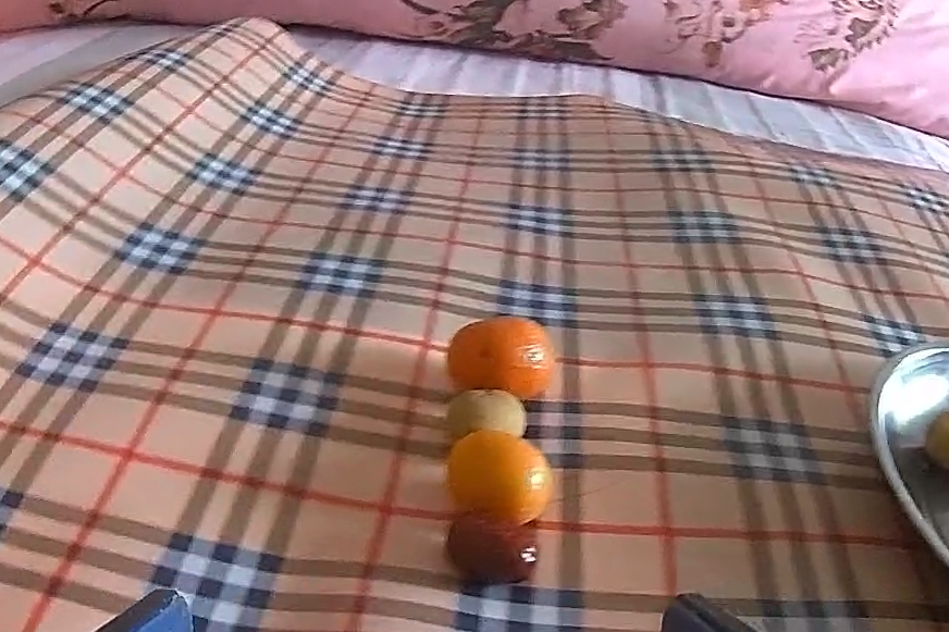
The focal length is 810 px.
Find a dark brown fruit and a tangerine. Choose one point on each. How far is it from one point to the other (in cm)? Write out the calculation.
Dark brown fruit: at (490, 550), depth ≈ 25.5 cm
Tangerine: at (496, 354), depth ≈ 31.2 cm
Difference across the image ≈ 6.6 cm
Depth difference = 31.2 − 25.5 = 5.7 cm
Distance = √(difference across the image² + depth difference²) = √(6.6² + 5.7²) = 8.7 cm
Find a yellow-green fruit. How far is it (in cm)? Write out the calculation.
Pixel: (478, 408)
Edge pixels: (446, 418), (524, 410)
Apparent size = √((524 − 446)² + (418 − 410)²) = 78 px
Physical size ≈ 3.0 cm
Distance from the camera = focal length × physical size / apparent size = 810 × 3.0 / 78 = 31.2 cm
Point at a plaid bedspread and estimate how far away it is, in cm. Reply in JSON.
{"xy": [122, 339], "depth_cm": 34.6}
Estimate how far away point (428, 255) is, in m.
0.430
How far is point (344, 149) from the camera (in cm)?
55.1
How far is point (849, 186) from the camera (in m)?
0.525
